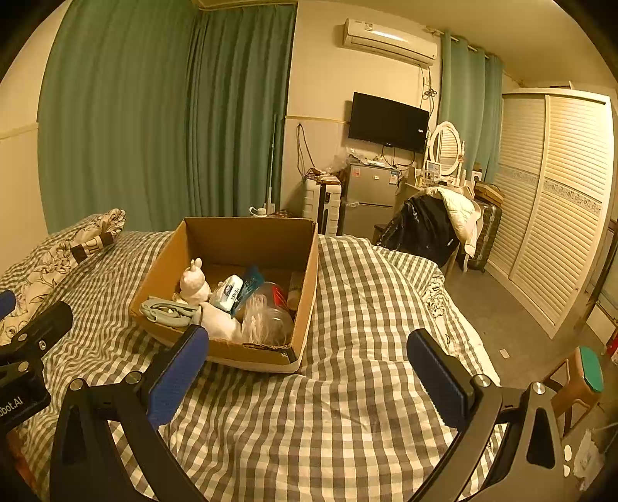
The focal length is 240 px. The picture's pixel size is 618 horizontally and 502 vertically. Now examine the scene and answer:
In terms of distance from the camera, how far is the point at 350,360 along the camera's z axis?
0.831ft

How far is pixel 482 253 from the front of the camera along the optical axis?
189.3 centimetres

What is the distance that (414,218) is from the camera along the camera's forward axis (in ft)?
3.582

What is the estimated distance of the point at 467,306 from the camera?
4.911 feet

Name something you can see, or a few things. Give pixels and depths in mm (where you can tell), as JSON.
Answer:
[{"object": "grey checked cover", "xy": [348, 417], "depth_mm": 194}, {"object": "small fridge", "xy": [367, 201], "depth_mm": 1759}, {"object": "stool", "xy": [579, 382]}, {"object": "wardrobe", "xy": [556, 201]}, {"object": "open cardboard box", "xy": [162, 267], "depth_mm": 298}]

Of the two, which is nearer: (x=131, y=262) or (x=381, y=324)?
(x=381, y=324)

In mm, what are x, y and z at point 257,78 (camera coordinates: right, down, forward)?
(-453, -1602, 1629)

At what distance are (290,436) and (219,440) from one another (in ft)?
0.288

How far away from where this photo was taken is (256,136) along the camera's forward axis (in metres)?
1.896

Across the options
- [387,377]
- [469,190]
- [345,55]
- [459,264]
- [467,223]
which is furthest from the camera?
[459,264]

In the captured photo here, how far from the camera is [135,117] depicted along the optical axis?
3.249ft

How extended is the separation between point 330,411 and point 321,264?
238mm

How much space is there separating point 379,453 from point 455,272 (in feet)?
7.300

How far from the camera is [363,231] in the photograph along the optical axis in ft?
6.114

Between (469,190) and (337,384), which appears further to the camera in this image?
(469,190)

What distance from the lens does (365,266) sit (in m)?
0.367

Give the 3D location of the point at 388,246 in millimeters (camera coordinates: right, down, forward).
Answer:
(421, -66, 1210)

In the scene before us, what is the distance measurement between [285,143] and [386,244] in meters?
1.310
